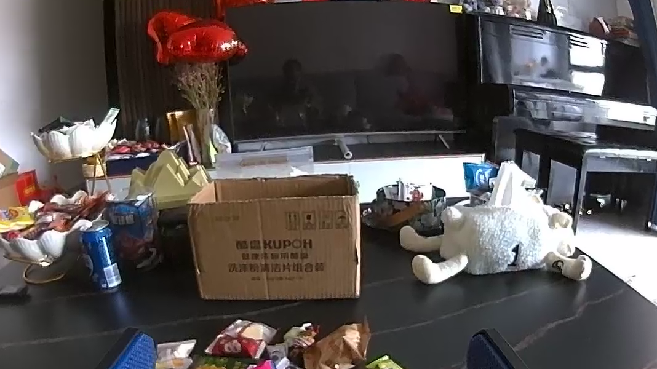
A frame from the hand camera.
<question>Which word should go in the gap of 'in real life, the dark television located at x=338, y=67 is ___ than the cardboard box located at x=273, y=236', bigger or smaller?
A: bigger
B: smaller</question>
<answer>A</answer>
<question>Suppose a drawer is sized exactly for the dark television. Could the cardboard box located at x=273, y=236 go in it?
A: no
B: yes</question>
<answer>B</answer>
